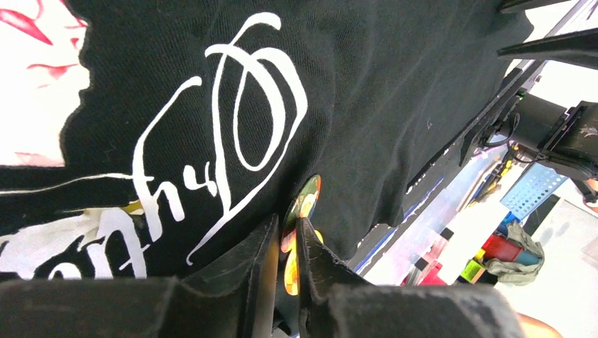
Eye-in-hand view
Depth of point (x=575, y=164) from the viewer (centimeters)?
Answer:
About 35cm from the camera.
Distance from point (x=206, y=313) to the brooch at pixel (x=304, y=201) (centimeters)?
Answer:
Best guess: 12cm.
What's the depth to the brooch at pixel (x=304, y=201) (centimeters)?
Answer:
15cm or so.
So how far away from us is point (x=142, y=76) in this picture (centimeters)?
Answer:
Estimated at 7cm.
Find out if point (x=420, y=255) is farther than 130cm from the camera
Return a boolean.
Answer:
false
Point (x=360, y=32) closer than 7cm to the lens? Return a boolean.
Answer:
false
